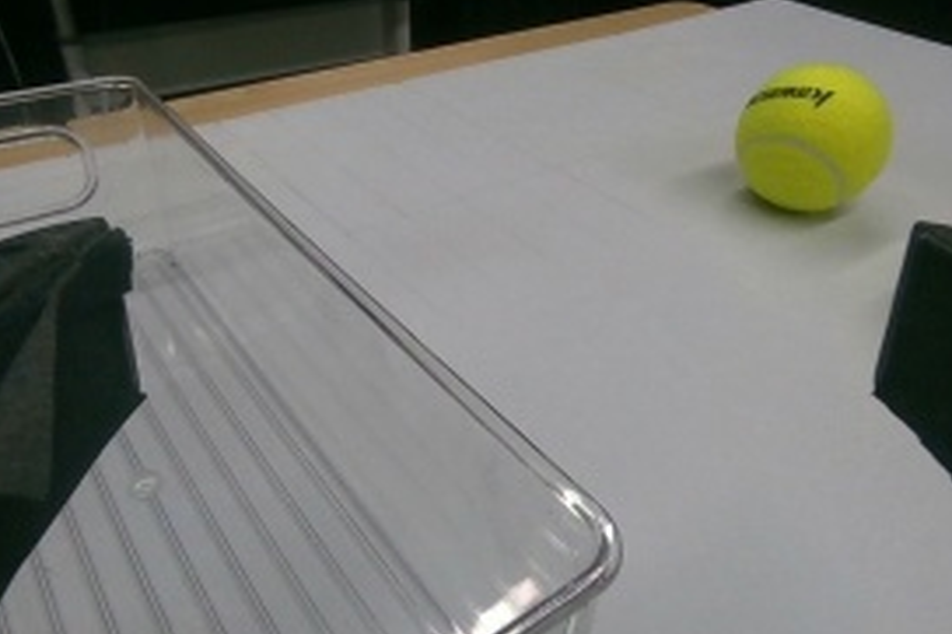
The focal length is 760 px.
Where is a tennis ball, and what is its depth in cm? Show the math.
Location: (813, 127)
Opposite edges: (736, 138), (890, 138)
Apparent size = 890 - 736 = 154 px
Actual size ≈ 6.4 cm
Distance = focal length · actual size / apparent size = 760 · 6.4 / 154 = 31.6 cm
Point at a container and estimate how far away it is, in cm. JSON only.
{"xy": [327, 548], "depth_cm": 19.3}
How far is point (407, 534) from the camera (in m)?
0.197
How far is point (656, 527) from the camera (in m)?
0.202
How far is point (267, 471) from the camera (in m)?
0.213
